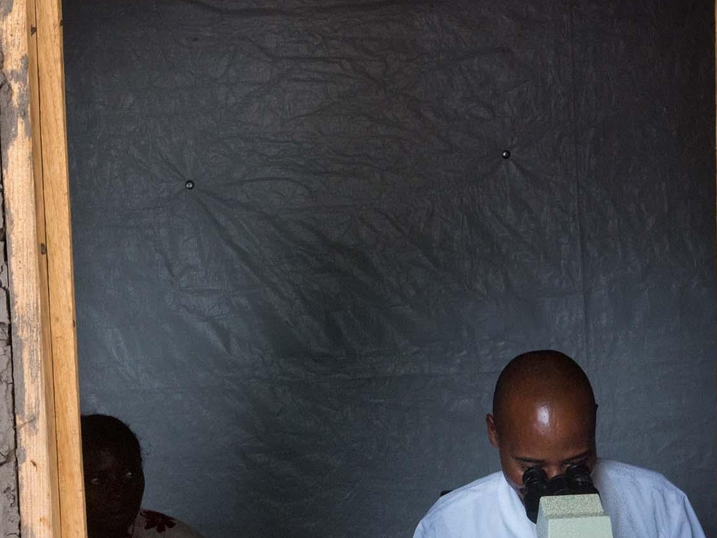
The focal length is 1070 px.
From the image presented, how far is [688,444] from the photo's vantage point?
179 inches

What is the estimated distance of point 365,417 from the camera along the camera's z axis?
4.59 metres

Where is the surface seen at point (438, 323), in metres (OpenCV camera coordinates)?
(0.34, 0.23, 4.51)

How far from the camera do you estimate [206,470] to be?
463 centimetres

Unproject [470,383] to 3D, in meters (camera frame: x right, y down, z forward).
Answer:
(0.48, 0.49, 4.55)

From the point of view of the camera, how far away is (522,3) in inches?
170

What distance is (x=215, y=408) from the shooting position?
15.1 feet

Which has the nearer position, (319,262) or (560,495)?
(560,495)

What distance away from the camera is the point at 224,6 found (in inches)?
172

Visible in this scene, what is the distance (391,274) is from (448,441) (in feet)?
2.54

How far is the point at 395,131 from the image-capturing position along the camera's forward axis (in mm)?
4396

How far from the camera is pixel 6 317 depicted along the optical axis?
1847 mm

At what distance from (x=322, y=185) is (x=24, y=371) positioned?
265 centimetres

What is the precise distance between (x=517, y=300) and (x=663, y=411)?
80cm

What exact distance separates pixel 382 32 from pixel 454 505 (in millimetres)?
2077

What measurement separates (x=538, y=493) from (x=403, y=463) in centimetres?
226

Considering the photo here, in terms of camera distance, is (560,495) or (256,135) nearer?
(560,495)

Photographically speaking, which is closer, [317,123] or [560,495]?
[560,495]

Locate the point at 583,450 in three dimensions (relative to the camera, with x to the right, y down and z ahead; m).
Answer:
(0.59, 0.47, 2.76)

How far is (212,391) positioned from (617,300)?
1.77 meters

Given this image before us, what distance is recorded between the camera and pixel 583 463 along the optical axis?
8.74 feet
